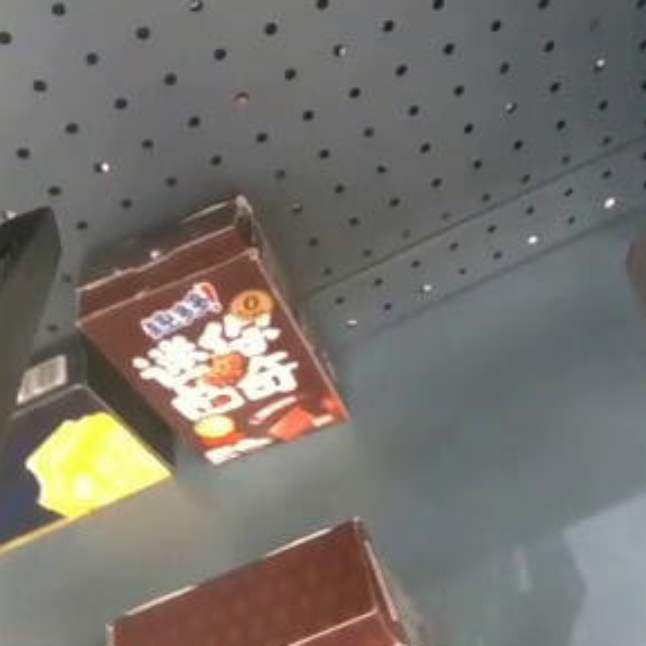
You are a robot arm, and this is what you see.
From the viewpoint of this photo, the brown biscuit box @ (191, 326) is 36.1 cm away.
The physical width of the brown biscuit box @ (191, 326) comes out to 9.3 cm.
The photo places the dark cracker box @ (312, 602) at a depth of 21.8 cm.
